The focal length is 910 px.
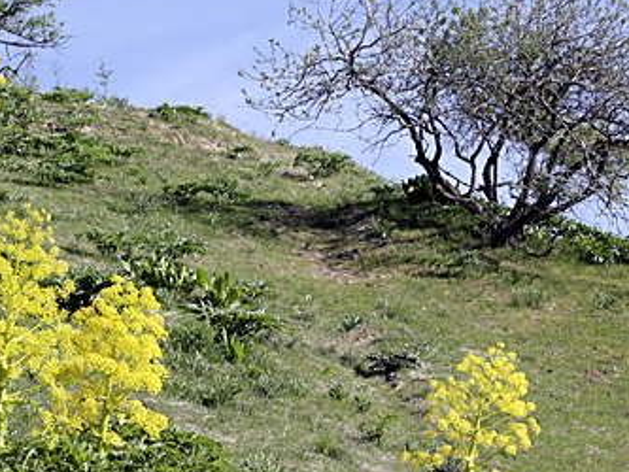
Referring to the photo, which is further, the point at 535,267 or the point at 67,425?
the point at 535,267

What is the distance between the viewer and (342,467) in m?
10.9

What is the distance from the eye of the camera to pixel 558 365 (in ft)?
58.5

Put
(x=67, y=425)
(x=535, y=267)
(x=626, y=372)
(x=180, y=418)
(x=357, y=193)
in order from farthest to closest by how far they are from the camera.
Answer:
(x=357, y=193)
(x=535, y=267)
(x=626, y=372)
(x=180, y=418)
(x=67, y=425)

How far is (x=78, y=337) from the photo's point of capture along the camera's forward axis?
770 centimetres

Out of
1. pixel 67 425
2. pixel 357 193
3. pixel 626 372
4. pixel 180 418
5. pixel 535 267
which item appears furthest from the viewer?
pixel 357 193

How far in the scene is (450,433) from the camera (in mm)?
8526

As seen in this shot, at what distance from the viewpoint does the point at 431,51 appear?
26.2 metres

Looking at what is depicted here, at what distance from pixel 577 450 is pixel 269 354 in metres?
4.79

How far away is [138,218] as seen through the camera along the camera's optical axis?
22182 mm

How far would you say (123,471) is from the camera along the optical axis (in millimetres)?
8158

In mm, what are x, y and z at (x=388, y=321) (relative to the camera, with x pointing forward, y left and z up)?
(18561, -1450, -1746)

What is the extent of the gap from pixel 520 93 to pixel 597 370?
32.3 ft

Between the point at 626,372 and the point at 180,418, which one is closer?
the point at 180,418

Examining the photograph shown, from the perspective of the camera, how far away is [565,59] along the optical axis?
25074mm

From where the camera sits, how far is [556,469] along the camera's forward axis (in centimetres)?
1287

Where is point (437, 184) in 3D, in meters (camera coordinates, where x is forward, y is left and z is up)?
(26.53, -3.40, 1.43)

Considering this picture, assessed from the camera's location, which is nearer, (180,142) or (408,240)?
(408,240)

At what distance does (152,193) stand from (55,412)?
55.9 ft

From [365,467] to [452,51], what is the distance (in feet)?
57.1

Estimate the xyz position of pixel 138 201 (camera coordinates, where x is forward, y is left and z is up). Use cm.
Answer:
(2357, 462, 92)

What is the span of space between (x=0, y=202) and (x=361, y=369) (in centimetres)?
948

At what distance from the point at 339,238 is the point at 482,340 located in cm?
683
